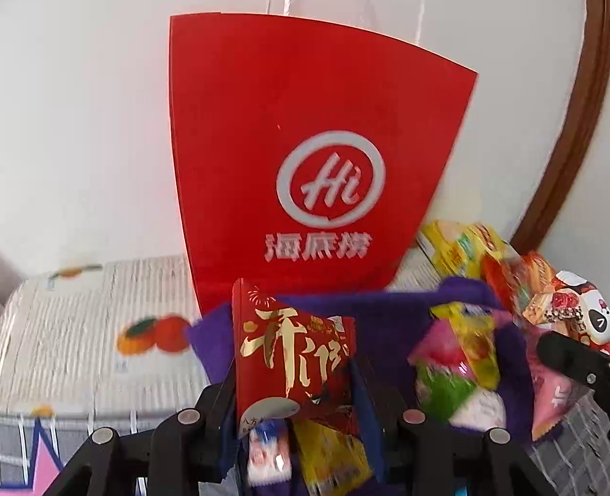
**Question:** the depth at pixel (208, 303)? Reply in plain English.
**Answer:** Looking through the camera, pixel (208, 303) is about 273 mm away.

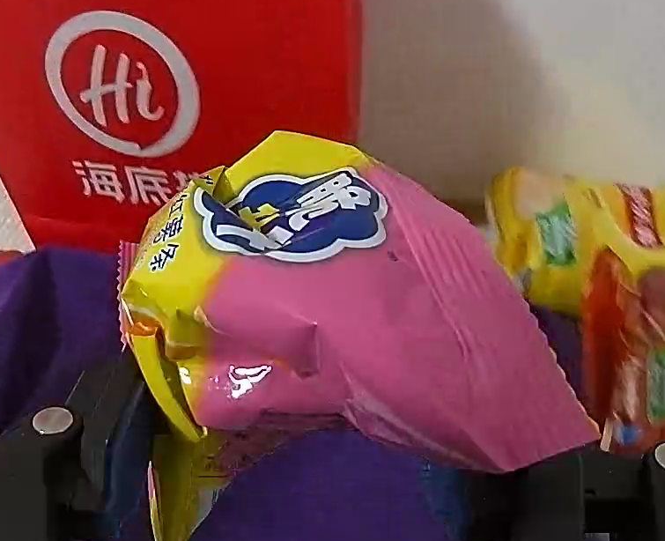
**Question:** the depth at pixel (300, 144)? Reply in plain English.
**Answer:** Looking through the camera, pixel (300, 144) is about 113 mm away.

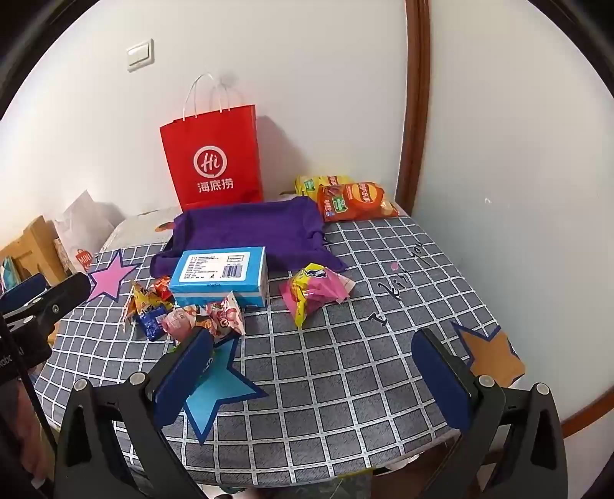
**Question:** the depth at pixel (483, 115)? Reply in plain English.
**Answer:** Looking through the camera, pixel (483, 115) is about 355 mm away.

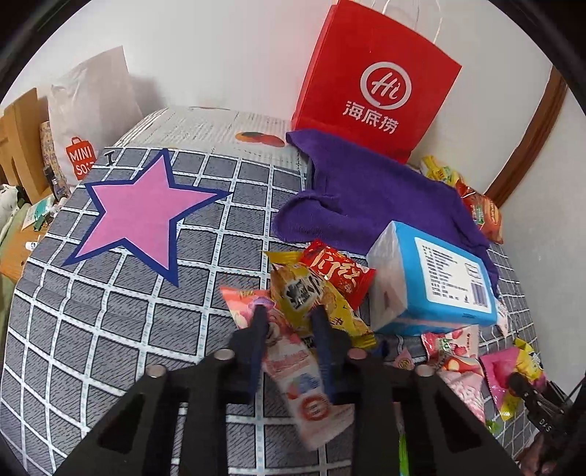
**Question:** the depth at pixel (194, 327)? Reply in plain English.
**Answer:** Looking through the camera, pixel (194, 327) is about 146 mm away.

